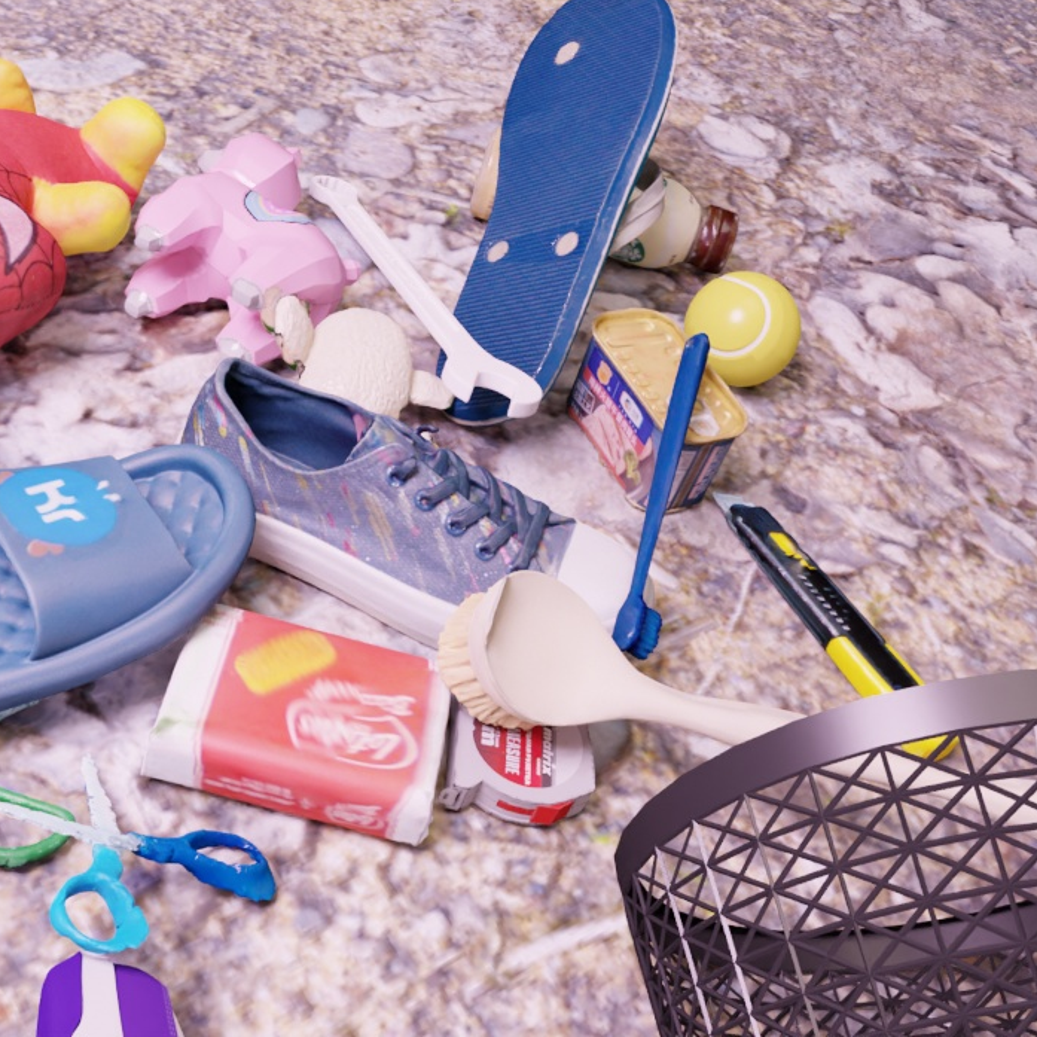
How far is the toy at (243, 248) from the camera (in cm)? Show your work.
Edges: (127, 313), (302, 187)
True size across the view ≈ 11.7 cm
Apparent size = √((302 − 127)² + (313 − 187)²) = 216 px
Focal length ≈ 1370 px
Depth = focal length × true size ÷ apparent size = 1370 × 11.7 ÷ 216 = 74.2 cm
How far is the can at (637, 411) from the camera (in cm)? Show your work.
Edges: (593, 323), (716, 474)
True size across the view ≈ 10.2 cm
Apparent size = √((716 − 593)² + (474 − 323)²) = 195 px
Depth = focal length × true size ÷ apparent size = 1370 × 10.2 ÷ 195 = 71.7 cm
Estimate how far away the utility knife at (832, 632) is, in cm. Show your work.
Edges: (729, 494), (945, 756)
True size across the view ≈ 16.7 cm
Apparent size = √((945 − 729)² + (756 − 494)²) = 340 px
Depth = focal length × true size ÷ apparent size = 1370 × 16.7 ÷ 340 = 67.3 cm
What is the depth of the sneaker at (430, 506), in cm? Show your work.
Edges: (188, 415), (611, 627)
True size across the view ≈ 21.3 cm
Apparent size = √((611 − 188)² + (627 − 415)²) = 473 px
Depth = focal length × true size ÷ apparent size = 1370 × 21.3 ÷ 473 = 61.7 cm
